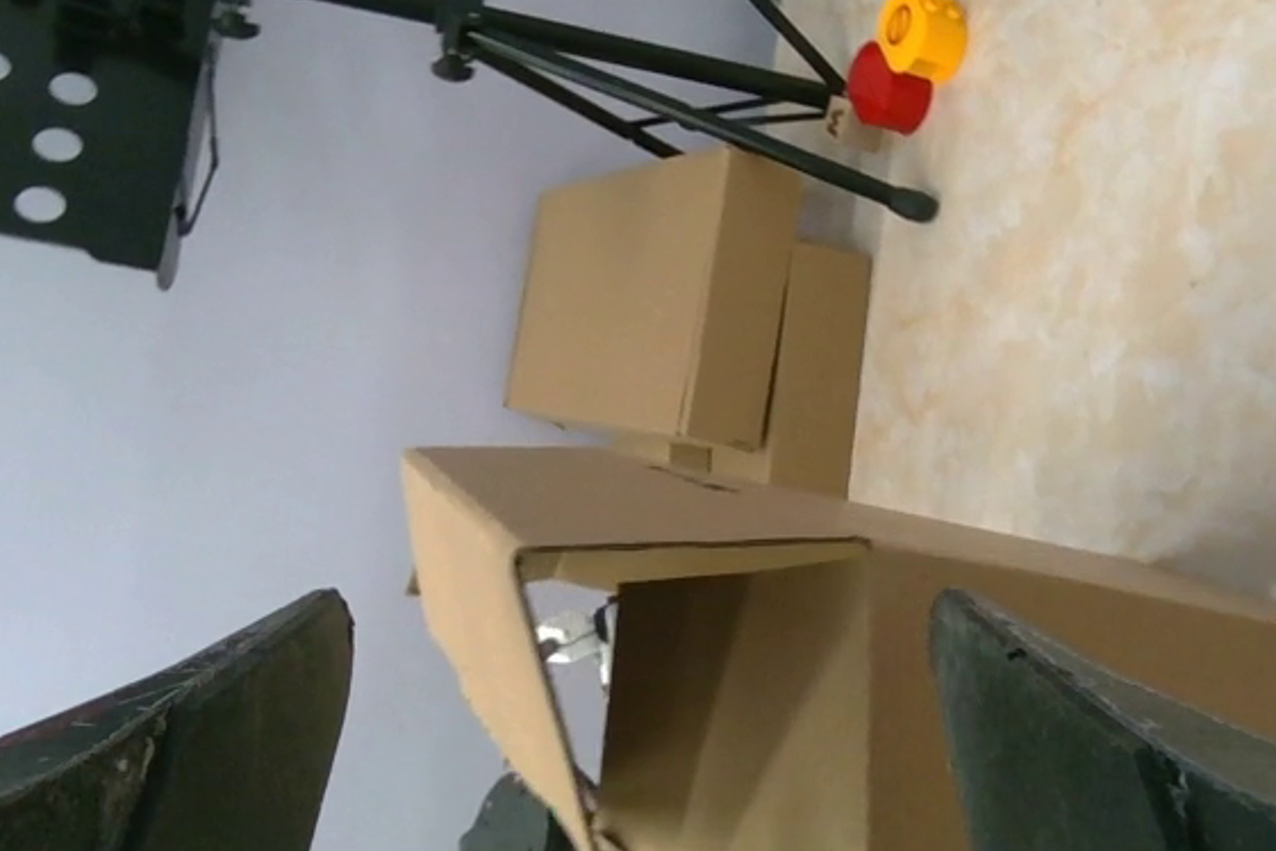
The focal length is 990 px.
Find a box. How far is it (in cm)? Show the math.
Position in the image: (663, 240)
Edges: (631, 431), (676, 157)
Size in the image = √((676 - 631)² + (431 - 157)²) = 278 px
Real size ≈ 18.4 cm
Depth = focal length · real size / size in the image = 990 · 18.4 / 278 = 65.5 cm
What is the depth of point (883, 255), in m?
0.65
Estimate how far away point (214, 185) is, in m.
0.73
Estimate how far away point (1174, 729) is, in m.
0.09
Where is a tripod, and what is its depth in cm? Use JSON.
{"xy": [549, 53], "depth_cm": 61.3}
